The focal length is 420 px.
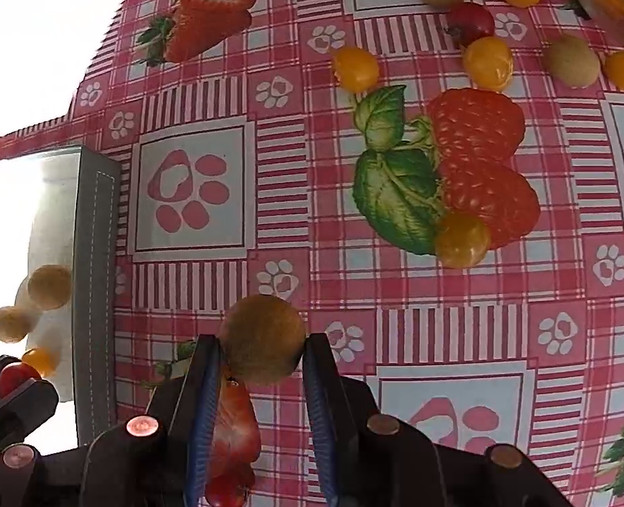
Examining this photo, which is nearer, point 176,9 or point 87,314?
point 87,314

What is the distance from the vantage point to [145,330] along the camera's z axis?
0.201 meters

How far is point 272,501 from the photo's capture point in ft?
0.581

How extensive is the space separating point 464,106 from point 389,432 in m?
0.152

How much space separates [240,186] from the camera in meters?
0.197

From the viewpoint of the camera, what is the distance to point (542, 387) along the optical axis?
0.156 m

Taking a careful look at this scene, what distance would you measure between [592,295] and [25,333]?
30.8cm

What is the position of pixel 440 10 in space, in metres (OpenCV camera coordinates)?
(0.071, -0.124, 0.181)

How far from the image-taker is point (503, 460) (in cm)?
7.0

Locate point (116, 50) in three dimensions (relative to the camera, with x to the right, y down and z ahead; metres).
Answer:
(-0.126, -0.135, 0.228)

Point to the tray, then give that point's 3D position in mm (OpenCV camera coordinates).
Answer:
(95,256), at (-110, 2, 191)

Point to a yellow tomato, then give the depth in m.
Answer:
[462, 239], 0.155 m

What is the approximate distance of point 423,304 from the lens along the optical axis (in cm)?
17.2

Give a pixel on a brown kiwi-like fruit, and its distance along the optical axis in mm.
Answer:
(264, 338), 116 mm

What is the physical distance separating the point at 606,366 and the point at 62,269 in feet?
0.929

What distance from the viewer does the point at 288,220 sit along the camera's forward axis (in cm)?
18.9

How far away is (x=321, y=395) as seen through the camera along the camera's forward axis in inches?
3.68

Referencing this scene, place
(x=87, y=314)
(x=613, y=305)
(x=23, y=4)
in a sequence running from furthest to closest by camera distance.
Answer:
(x=23, y=4), (x=87, y=314), (x=613, y=305)

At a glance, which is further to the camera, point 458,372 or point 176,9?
point 176,9

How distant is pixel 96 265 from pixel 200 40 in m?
0.141

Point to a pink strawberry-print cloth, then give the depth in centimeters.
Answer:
[405, 162], 17.9 centimeters
